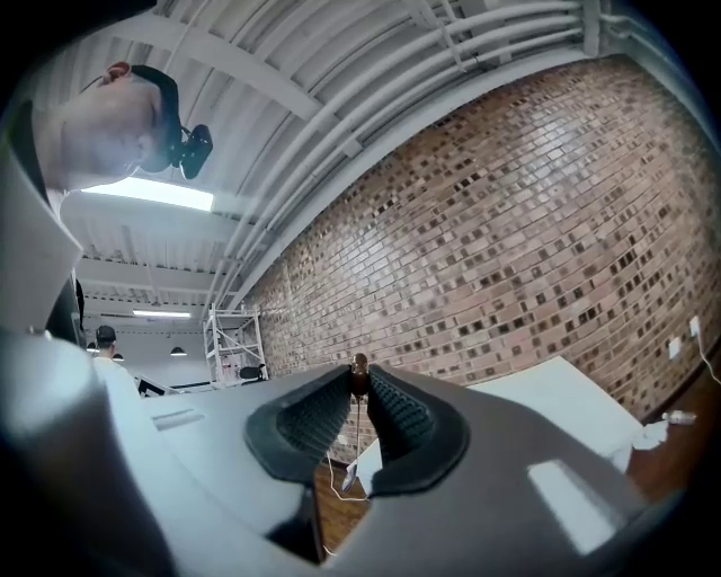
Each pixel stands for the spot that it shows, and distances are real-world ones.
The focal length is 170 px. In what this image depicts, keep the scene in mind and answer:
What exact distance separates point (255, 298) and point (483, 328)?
273.6 cm

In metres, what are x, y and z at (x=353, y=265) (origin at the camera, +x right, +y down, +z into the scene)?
(-0.057, -0.138, 1.240)

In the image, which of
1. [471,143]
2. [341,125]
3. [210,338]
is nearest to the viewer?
[471,143]

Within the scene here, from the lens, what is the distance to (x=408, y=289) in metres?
0.977

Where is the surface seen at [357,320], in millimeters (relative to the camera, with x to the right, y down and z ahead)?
(-23, 255, 1172)

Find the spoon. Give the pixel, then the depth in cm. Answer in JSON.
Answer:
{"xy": [358, 364], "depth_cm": 10.6}

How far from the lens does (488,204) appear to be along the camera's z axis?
73.0 cm

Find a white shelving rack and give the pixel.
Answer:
[231, 337]

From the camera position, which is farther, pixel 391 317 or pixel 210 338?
pixel 210 338

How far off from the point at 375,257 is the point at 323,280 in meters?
0.520

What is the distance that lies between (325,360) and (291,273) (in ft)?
3.160

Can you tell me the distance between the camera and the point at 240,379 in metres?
1.592

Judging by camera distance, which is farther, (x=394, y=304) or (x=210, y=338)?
(x=210, y=338)

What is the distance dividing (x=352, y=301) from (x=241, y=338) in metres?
2.633

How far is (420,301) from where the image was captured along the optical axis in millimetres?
925

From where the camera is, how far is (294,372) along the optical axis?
1.581 metres

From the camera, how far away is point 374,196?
1180 mm

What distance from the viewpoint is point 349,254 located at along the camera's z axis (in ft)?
4.168

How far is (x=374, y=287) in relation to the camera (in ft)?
3.661
